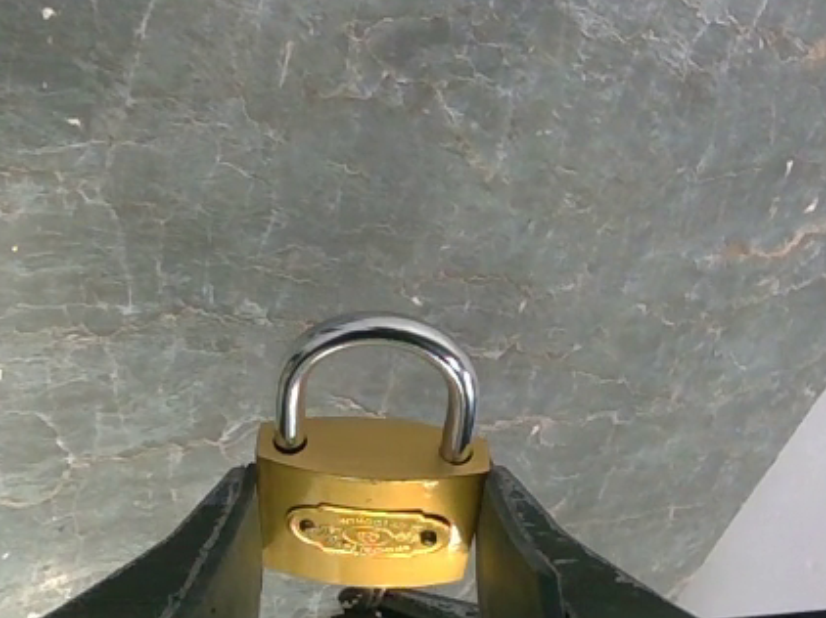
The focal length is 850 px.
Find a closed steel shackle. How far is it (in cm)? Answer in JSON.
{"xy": [376, 337], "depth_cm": 11.8}
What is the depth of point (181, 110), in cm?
22.7
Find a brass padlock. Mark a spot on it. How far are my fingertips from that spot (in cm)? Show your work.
Where the fingertips would meet: pixel (372, 489), depth: about 14.9 cm
Brass padlock: pixel (372, 501), depth: about 12.4 cm
Ahead = object depth - fingertip depth = 12.4 - 14.9 = -2.5 cm
Right of the fingertips: about 0.0 cm
Down from the fingertips: about -0.1 cm
Straight-line distance = sqrt(ahead^2 + right^2 + down^2) = sqrt((-2.5)^2 + 0.0^2 + (-0.1)^2) = 2.5 cm
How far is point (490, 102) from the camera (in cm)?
28.8
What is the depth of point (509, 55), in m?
0.283
